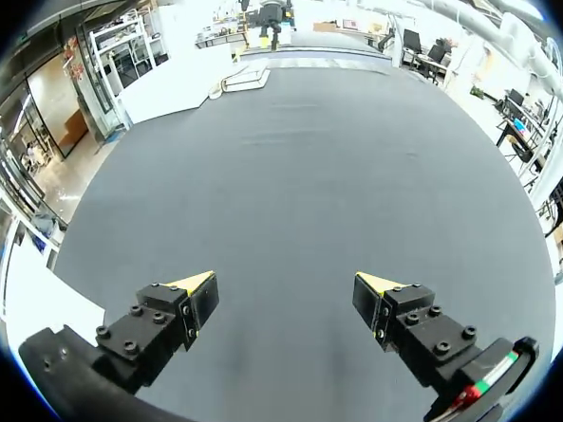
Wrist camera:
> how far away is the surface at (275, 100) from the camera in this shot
The depth is 19.7 in.
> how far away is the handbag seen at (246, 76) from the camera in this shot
The depth is 26.4 in.
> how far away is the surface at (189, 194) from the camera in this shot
The depth is 12.6 in.
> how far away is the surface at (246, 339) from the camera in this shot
The depth is 7.5 in.
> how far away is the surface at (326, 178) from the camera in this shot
The depth is 12.4 in.
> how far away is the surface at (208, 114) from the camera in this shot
The depth is 19.3 in.
